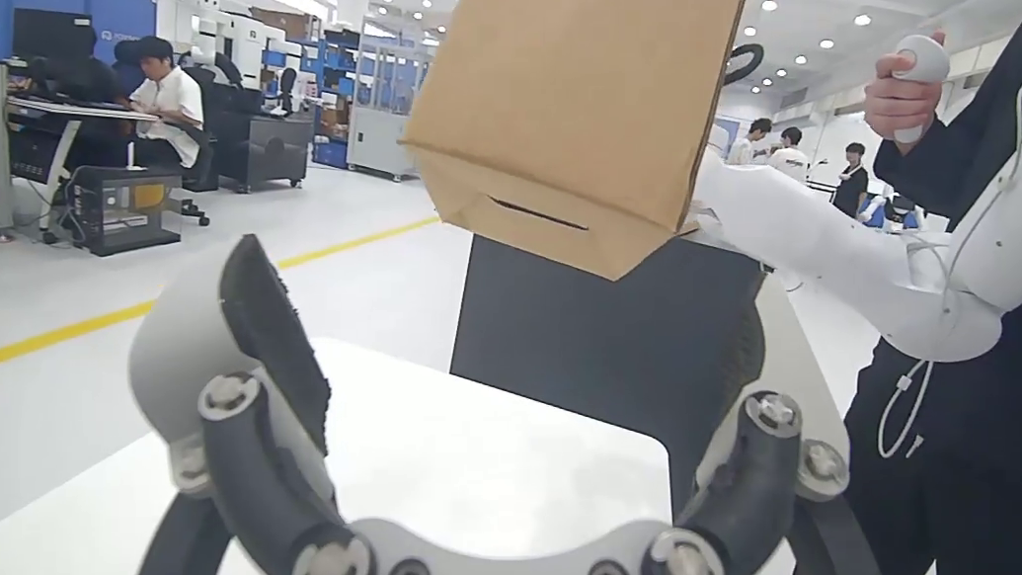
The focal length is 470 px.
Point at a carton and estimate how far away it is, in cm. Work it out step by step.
Position in the image: (580, 102)
Edge pixels: (439, 47), (710, 121)
Size in pixels = √((710 − 439)² + (121 − 47)²) = 281 px
Actual size ≈ 7.2 cm
Depth = focal length × actual size / size in pixels = 470 × 7.2 / 281 = 12.0 cm
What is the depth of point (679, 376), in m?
1.191
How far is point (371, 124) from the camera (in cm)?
621.5
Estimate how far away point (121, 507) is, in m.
0.425
